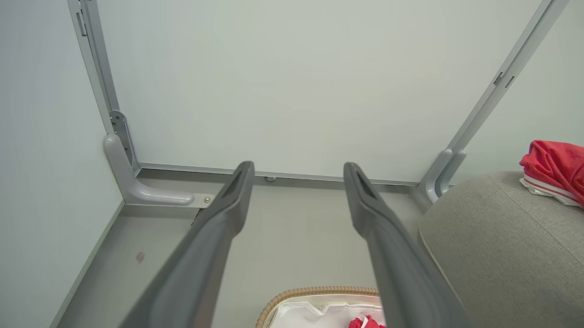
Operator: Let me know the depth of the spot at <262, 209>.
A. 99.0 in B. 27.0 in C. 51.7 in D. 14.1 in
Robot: B.
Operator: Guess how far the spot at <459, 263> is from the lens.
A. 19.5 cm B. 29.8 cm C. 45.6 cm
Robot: C.
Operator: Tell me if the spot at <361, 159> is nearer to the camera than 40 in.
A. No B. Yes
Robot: B.
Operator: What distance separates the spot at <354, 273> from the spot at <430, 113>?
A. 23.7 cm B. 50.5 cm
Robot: B.
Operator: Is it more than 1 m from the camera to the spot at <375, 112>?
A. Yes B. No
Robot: B.
